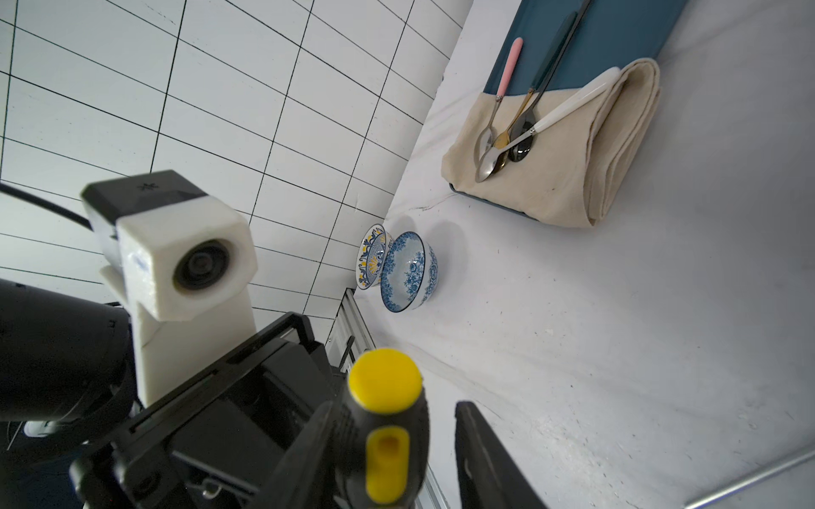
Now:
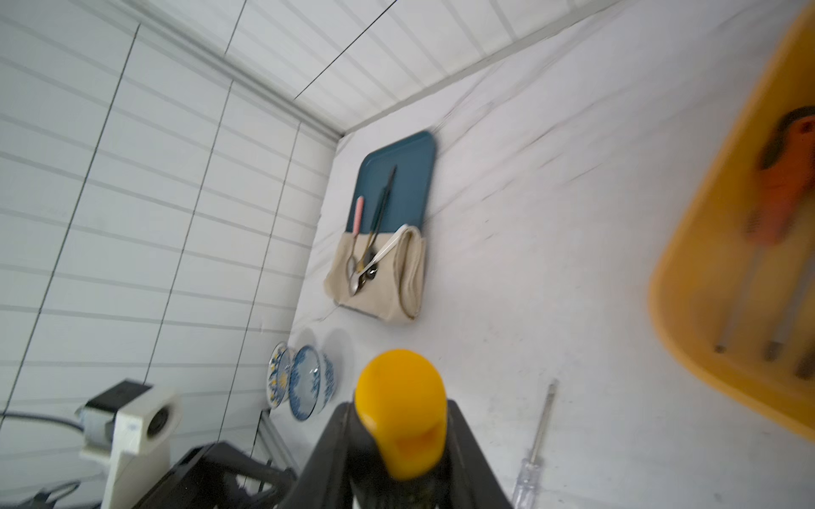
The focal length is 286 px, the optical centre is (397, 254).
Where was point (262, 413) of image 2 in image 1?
[347, 290]
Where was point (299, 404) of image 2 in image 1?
[391, 294]
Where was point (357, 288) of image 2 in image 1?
[490, 171]
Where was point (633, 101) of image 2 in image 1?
out of view
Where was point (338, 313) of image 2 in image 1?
[452, 203]
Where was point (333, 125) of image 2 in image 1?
out of view
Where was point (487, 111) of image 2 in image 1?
out of view
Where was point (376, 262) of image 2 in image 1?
[534, 134]
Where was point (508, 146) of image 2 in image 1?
out of view
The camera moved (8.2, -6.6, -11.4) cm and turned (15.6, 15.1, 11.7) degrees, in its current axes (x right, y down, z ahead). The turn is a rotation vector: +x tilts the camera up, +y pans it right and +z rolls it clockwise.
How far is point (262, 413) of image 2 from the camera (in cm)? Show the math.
Same point in image 1: (347, 290)
Lens distortion: small, but non-square pixels can throw off triangulation
Depth ≈ 72.3 cm
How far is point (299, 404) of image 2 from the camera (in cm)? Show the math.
Same point in image 1: (391, 294)
Lens distortion: small, but non-square pixels can throw off triangulation
Depth ≈ 54.9 cm
